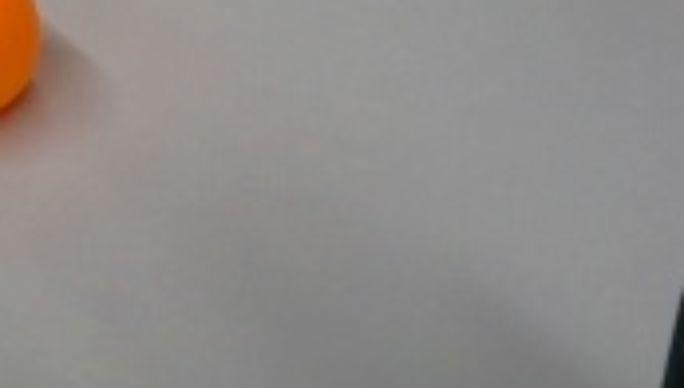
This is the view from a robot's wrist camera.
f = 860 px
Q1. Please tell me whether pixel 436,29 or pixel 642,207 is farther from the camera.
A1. Pixel 436,29.

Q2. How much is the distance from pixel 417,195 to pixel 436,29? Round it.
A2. Approximately 5 cm.

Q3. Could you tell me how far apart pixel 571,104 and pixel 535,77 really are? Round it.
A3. Approximately 1 cm.

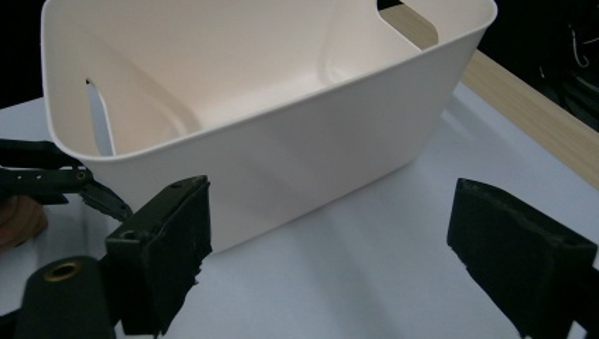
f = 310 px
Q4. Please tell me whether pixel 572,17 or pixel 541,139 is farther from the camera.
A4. Pixel 572,17.

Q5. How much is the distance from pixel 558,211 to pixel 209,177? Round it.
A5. Approximately 30 cm.

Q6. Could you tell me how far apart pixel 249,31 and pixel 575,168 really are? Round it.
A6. Approximately 36 cm.

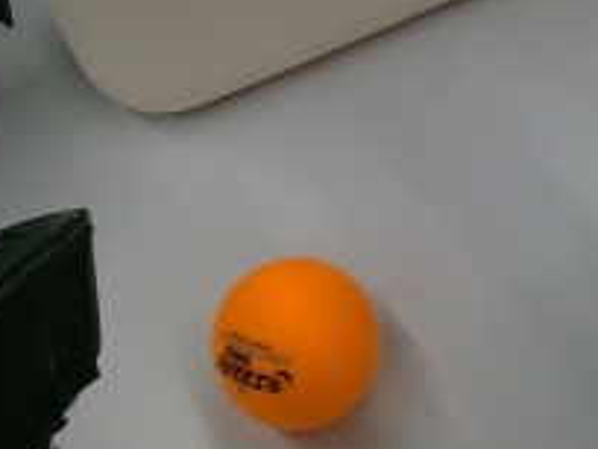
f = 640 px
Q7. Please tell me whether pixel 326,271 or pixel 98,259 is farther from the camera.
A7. Pixel 98,259.

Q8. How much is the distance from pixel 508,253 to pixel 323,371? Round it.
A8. Approximately 8 cm.

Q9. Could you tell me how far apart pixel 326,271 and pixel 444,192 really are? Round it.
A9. Approximately 7 cm.

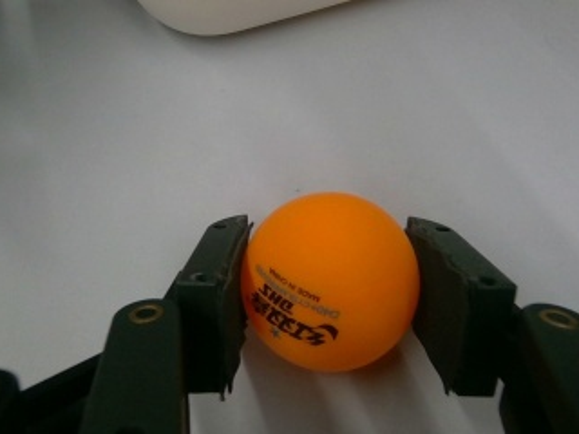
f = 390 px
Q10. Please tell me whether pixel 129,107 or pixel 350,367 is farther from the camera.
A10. Pixel 129,107.

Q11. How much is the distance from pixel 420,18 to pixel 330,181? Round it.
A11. Approximately 9 cm.

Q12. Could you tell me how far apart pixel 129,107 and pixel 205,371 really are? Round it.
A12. Approximately 11 cm.

